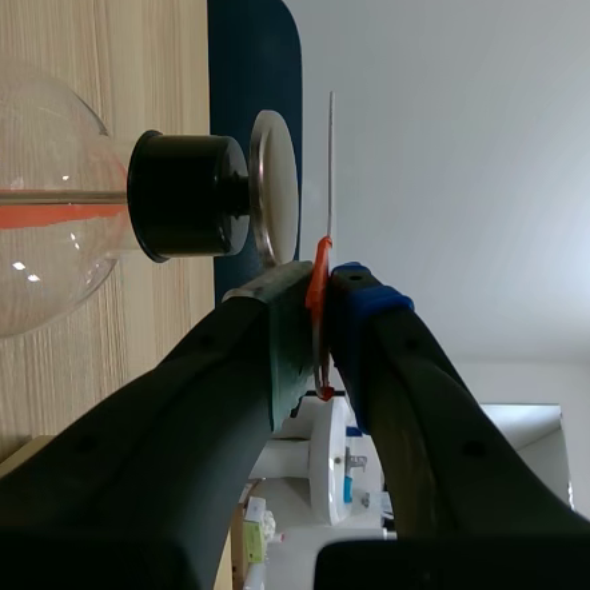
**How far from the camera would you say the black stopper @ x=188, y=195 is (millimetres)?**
~145 mm

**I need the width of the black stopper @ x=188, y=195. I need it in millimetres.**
~33 mm

